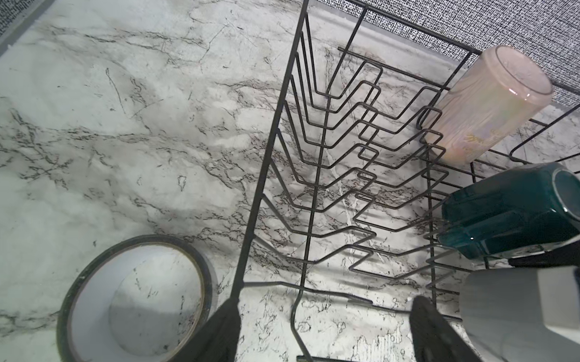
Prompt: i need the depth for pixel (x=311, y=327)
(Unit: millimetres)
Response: 245 millimetres

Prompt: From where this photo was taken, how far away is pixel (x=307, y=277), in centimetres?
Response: 26.0 centimetres

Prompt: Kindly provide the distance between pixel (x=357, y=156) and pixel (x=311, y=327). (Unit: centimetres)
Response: 19.0 centimetres

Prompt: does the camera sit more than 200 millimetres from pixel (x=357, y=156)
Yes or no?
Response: Yes

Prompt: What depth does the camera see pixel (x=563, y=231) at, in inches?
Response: 6.5 inches

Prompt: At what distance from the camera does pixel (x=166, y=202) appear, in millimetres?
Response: 265 millimetres

